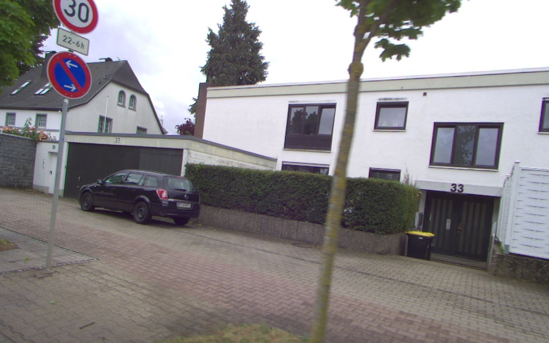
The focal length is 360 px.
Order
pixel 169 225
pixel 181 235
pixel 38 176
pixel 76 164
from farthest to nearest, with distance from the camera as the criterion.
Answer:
pixel 38 176, pixel 76 164, pixel 169 225, pixel 181 235

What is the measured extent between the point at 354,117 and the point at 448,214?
1314 cm

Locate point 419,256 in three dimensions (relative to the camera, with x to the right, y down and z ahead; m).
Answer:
(4.17, 2.38, 10.17)

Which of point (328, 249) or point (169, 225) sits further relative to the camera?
point (169, 225)

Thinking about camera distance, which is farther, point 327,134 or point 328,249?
point 327,134

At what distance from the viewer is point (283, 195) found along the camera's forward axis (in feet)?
34.2

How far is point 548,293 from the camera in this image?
662cm

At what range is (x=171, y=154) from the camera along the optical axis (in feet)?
43.2

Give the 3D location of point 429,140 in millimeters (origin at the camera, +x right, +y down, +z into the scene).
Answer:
(6180, -1167, 14422)

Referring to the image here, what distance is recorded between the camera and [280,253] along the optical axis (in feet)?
25.9

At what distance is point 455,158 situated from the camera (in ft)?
45.8

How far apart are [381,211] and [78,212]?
910cm

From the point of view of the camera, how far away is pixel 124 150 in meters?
14.7

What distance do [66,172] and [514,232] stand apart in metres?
17.4

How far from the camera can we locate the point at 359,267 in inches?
283

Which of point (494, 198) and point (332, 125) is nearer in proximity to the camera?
point (494, 198)

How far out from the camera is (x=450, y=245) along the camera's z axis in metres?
13.7

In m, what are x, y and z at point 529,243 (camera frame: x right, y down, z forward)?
(5.44, 1.47, 7.56)

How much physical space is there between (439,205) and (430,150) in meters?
2.13

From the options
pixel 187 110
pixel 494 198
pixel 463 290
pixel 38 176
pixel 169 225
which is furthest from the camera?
pixel 187 110

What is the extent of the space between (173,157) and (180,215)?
375 centimetres

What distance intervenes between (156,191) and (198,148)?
142 inches

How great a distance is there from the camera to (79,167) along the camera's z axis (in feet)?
53.0
